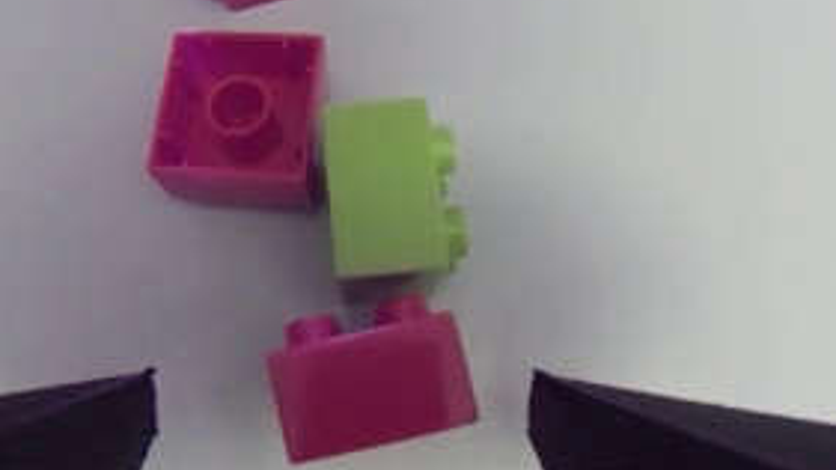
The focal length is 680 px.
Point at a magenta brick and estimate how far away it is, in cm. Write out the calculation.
Position in the image: (370, 376)
Endpoints: (275, 399), (462, 352)
Size in the image = √((462 − 275)² + (399 − 352)²) = 193 px
Physical size ≈ 3.2 cm
Depth = focal length × physical size / size in the image = 680 × 3.2 / 193 = 11.3 cm
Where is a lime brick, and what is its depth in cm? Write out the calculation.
Position in the image: (394, 185)
Endpoints: (386, 98), (401, 273)
Size in the image = √((401 − 386)² + (273 − 98)²) = 176 px
Physical size ≈ 3.2 cm
Depth = focal length × physical size / size in the image = 680 × 3.2 / 176 = 12.4 cm
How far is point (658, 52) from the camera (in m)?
0.156
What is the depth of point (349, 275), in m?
0.113
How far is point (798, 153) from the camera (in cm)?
14.7
